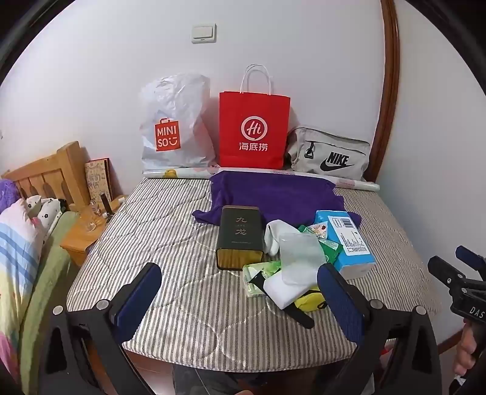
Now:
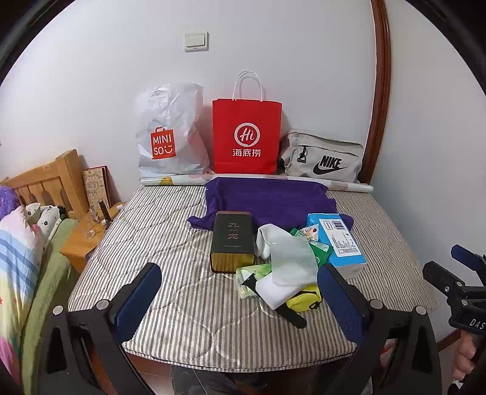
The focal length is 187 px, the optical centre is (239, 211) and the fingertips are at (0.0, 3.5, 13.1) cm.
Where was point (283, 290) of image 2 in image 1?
[292, 289]
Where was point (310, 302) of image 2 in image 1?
[319, 302]
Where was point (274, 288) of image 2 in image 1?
[283, 287]
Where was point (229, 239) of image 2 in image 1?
[237, 235]
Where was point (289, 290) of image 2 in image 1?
[298, 289]
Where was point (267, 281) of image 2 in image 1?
[276, 280]
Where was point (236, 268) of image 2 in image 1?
[243, 265]
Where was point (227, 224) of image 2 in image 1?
[234, 219]
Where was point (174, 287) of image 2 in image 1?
[178, 284]
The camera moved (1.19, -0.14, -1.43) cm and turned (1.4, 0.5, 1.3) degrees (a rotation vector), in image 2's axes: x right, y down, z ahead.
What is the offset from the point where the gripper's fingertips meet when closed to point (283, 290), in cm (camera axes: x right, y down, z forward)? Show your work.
Match in image 1: (292, 289)
Lens distortion: too large to triangulate
Depth by eye ≈ 26.1 cm
Right of the camera ≈ 6.6 cm
Down from the camera ≈ 12.0 cm
From the fingertips = (right, down, depth) − fingertips = (6.6, 12.0, 26.1) − (0.0, 3.5, 13.1) = (6.6, 8.5, 13.0) cm
Between the fingers? no
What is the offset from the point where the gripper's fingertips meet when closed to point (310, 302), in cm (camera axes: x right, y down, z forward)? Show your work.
Match in image 1: (319, 302)
Lens distortion: too large to triangulate
Depth by eye ≈ 27.6 cm
Right of the camera ≈ 12.2 cm
Down from the camera ≈ 15.7 cm
From the fingertips = (right, down, depth) − fingertips = (12.2, 15.7, 27.6) − (0.0, 3.5, 13.1) = (12.2, 12.2, 14.5) cm
Between the fingers? no
